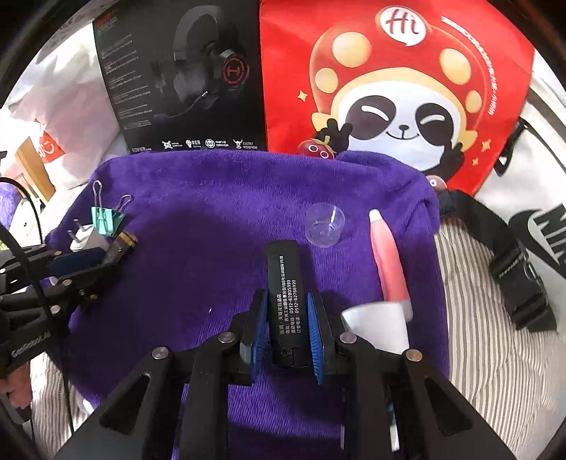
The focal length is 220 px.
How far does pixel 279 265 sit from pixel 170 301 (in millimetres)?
80

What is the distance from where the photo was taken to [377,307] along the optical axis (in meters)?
0.093

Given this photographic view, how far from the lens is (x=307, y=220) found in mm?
165

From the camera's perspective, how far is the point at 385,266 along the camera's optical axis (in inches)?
5.17

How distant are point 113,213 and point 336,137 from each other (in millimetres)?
210

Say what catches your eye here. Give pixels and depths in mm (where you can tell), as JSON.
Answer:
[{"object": "pink tube", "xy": [387, 262], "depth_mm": 132}, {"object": "black lighter", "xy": [285, 297], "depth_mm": 118}, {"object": "clear plastic cup", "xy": [324, 225]}, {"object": "white Nike bag", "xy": [524, 198]}]

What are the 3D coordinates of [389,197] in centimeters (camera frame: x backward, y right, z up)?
(-15.0, 7.7, 3.2)

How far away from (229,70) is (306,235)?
159mm

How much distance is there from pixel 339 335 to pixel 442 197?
0.551ft

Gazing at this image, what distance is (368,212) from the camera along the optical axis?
163mm

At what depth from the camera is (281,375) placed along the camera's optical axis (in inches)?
4.12

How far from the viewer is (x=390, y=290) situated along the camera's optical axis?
0.122 metres

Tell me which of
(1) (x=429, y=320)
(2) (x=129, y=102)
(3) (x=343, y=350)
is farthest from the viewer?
(2) (x=129, y=102)

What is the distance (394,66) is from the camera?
0.103m

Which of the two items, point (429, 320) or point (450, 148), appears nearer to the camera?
point (429, 320)

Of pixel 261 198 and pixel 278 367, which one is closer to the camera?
pixel 278 367

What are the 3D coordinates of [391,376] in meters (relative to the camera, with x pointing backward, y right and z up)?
(-0.061, 0.038, -0.049)

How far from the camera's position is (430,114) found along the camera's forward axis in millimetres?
120
